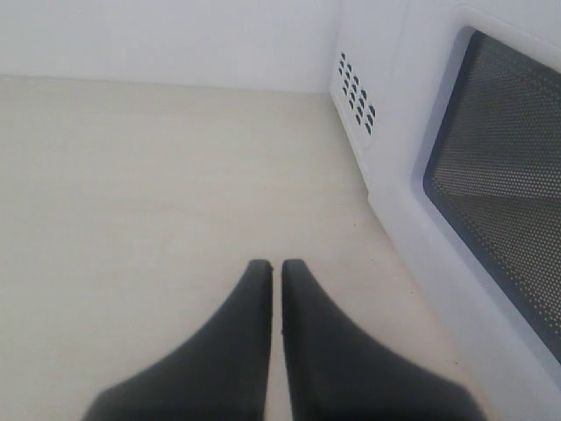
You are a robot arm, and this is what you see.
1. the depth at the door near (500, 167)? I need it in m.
0.268
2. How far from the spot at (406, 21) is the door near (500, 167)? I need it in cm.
16.1
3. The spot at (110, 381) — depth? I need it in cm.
28.0
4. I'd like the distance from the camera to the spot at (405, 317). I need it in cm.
34.1
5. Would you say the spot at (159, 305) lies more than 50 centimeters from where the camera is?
No
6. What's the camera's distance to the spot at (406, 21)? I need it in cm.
36.2
